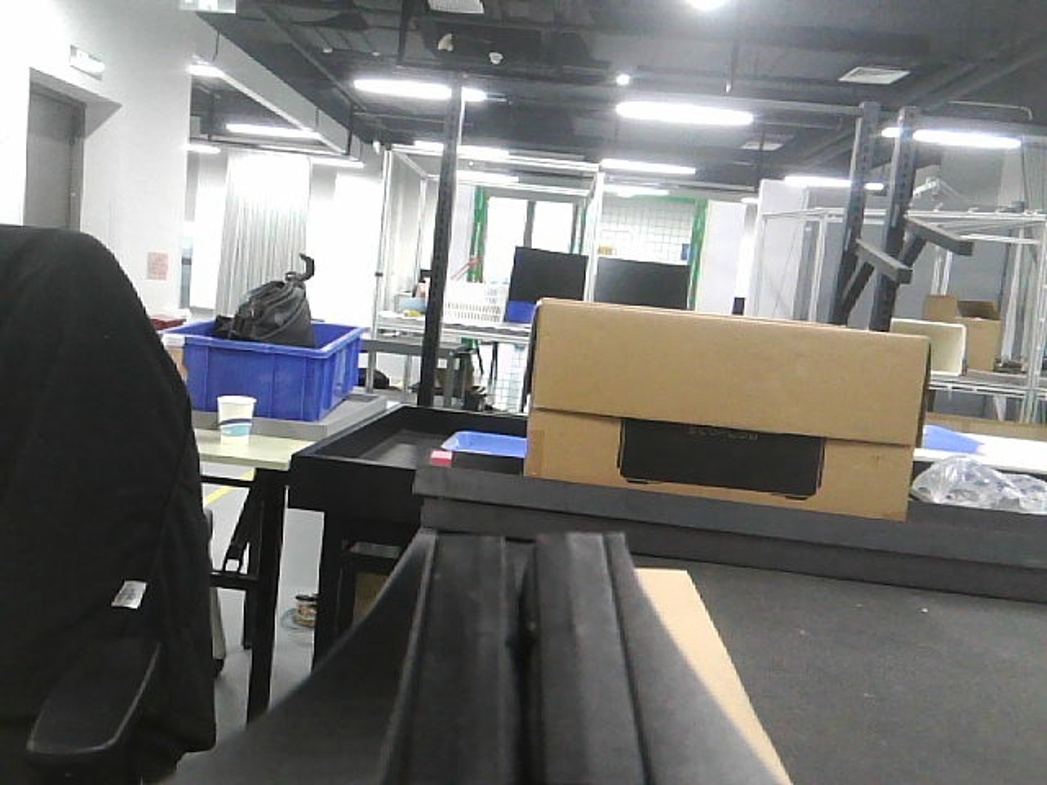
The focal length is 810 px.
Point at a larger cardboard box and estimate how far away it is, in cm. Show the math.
Pixel: (674, 401)
Endpoints: (532, 383), (919, 429)
Size in pixels = sqrt((919 - 532)^2 + (429 - 383)^2) = 390 px
True size ≈ 46.6 cm
Depth = focal length * true size / size in pixels = 810 * 46.6 / 390 = 96.8 cm
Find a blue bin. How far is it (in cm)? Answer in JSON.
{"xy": [296, 383], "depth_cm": 166.4}
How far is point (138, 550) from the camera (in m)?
0.96
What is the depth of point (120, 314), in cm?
101.5
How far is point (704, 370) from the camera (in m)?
0.97
